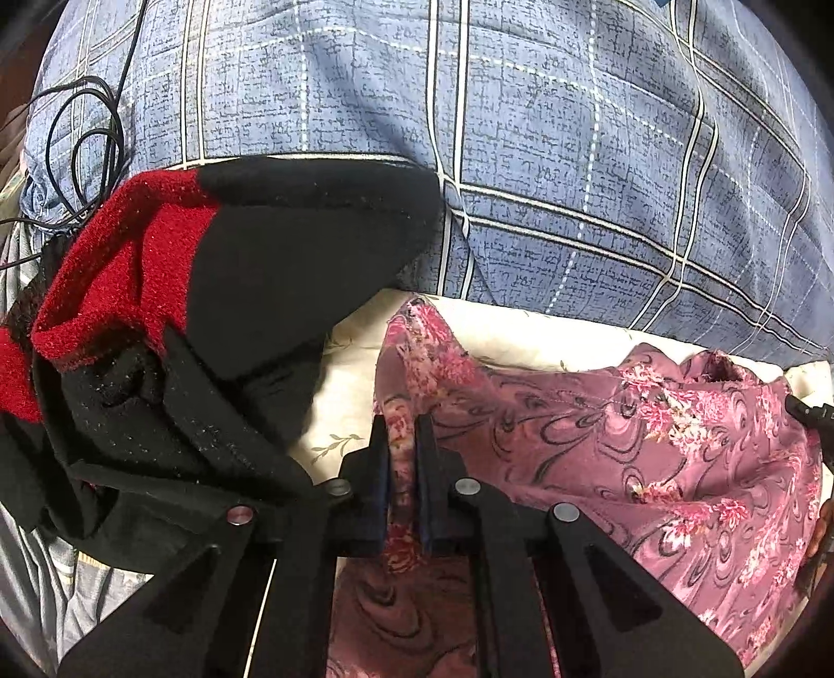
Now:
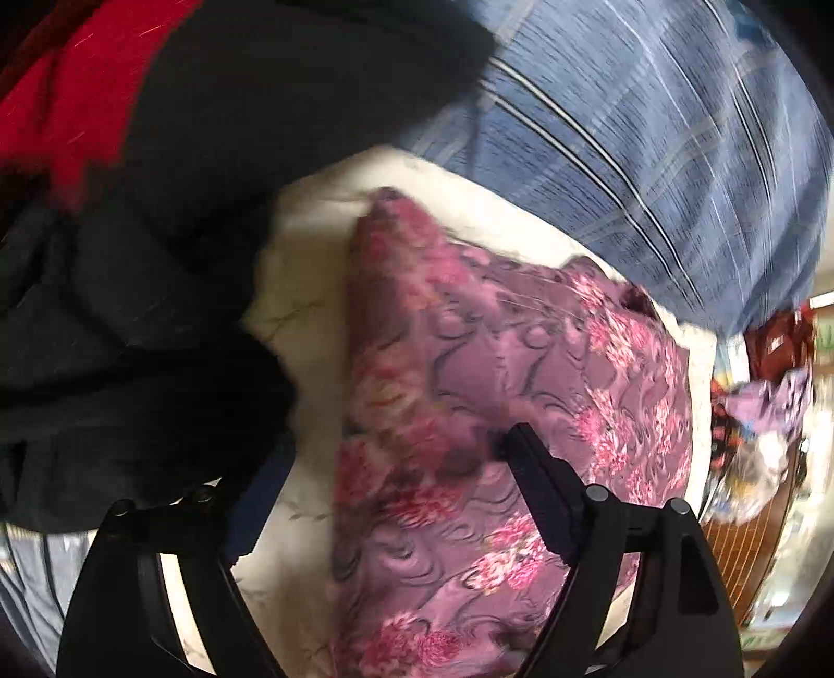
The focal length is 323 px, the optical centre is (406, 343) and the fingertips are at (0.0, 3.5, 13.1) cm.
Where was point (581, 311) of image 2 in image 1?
[629, 397]
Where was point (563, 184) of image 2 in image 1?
[587, 277]
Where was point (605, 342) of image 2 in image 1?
[667, 426]
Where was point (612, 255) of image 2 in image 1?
[680, 329]
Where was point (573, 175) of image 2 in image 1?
[591, 263]
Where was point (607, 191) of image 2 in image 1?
[636, 263]
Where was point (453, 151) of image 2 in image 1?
[468, 283]
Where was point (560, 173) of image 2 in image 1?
[577, 266]
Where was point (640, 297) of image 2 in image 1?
[721, 362]
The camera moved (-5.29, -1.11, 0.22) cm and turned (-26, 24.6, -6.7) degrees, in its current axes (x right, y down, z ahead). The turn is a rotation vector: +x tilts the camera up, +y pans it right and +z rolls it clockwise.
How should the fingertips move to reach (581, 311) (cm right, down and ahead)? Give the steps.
Match in image 1: (629, 397)
Lens distortion: noticeable, but triangulation still works here
With the camera's turn undone = (629, 397) rotated by (26, -24.6, 6.7) degrees = (465, 264)
Shift in x = 465 - 581 = -116 px
Pixels from centre = 465 - 406 = 59 px
Depth = (focal length × move right - pixels from centre × move ahead) / shift = (323 × (-5.29) - 59 × 0.22) / (-116) = (-1708.67 - 12.98) / (-116) = -1721.65 / (-116) = 14.8 cm
Right of the camera ≈ 9.0 cm
Down from the camera ≈ -1.7 cm
From the fingertips = (right, down, depth) - fingertips = (9.0, -1.7, 14.8) - (0.0, 3.5, 13.1) = (9.0, -5.2, 1.7) cm
Between the fingers? no
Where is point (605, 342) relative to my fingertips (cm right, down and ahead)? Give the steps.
Match in image 1: (667, 426)
Lens distortion: too large to triangulate
Estimated depth ≈ 16.0 cm
Right of the camera ≈ 11.5 cm
Down from the camera ≈ -0.1 cm
From the fingertips = (right, down, depth) - fingertips = (11.5, -0.1, 16.0) - (0.0, 3.5, 13.1) = (11.5, -3.6, 2.9) cm
Between the fingers? no
